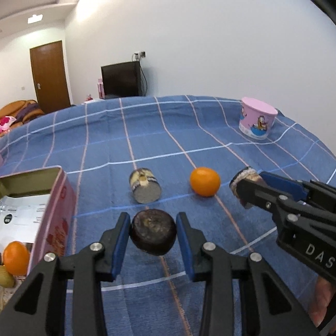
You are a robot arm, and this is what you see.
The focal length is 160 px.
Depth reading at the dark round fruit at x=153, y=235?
That's 0.102 m.
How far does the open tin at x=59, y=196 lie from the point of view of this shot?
Looks like 0.136 m.
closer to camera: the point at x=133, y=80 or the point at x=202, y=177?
the point at x=202, y=177
